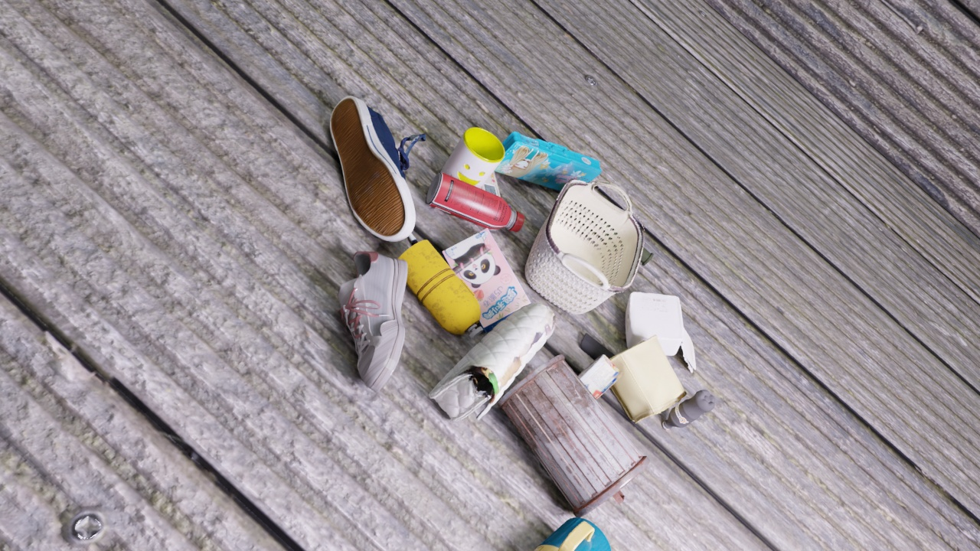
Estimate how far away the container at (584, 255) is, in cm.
126.3
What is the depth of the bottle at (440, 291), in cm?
108.3
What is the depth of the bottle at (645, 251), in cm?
140.5
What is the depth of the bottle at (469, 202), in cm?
125.0
